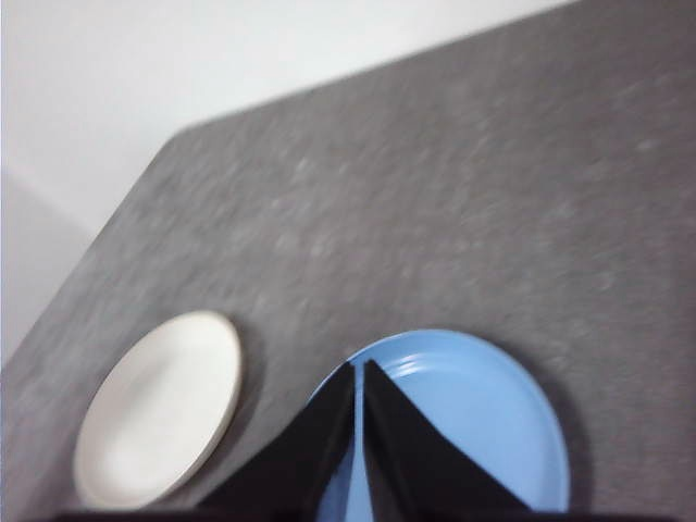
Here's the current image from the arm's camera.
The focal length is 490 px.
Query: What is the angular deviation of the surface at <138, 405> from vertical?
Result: 86 deg
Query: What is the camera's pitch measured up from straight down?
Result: 49 deg
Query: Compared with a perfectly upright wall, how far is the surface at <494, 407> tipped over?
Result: 82 deg
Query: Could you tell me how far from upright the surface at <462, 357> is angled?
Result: 47 deg
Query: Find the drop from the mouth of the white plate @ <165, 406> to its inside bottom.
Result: 20 millimeters
